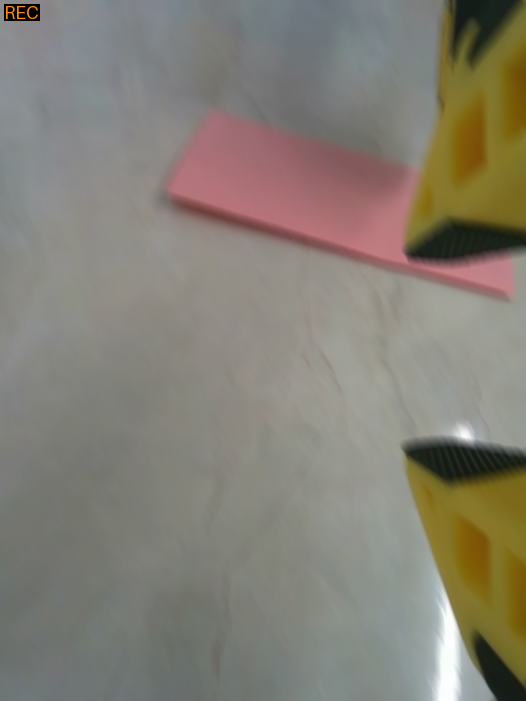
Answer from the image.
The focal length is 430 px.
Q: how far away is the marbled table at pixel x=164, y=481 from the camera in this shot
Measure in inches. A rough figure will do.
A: I'd say 6 inches.
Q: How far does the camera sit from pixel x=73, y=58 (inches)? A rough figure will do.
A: About 12 inches from the camera.
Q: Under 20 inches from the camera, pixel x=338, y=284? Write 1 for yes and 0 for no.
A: 1
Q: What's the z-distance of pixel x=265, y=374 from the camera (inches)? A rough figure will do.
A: Somewhere near 7 inches.
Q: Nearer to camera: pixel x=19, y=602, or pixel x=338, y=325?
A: Pixel x=19, y=602, it seems.
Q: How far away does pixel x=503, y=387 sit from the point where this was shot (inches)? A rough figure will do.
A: It's about 8 inches away.
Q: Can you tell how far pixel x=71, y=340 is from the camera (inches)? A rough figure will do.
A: Around 7 inches.
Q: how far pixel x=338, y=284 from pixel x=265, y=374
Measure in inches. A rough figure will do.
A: They're about 3 inches apart.
